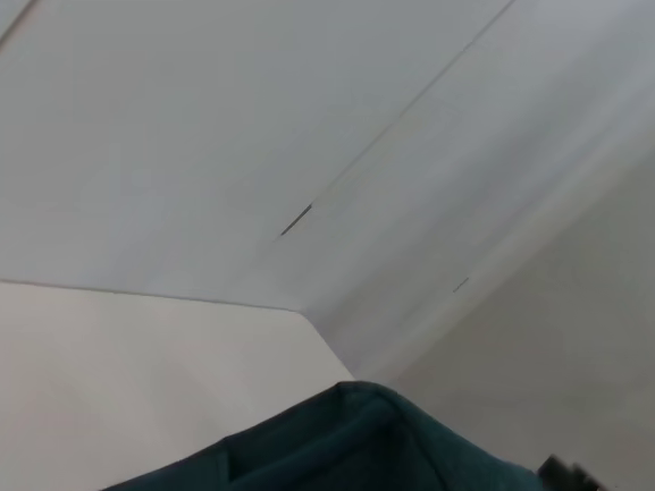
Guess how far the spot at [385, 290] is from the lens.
42 in.
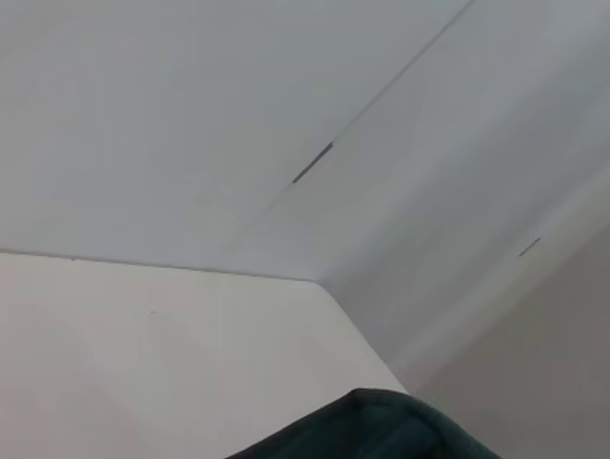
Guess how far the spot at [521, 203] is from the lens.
44 in.
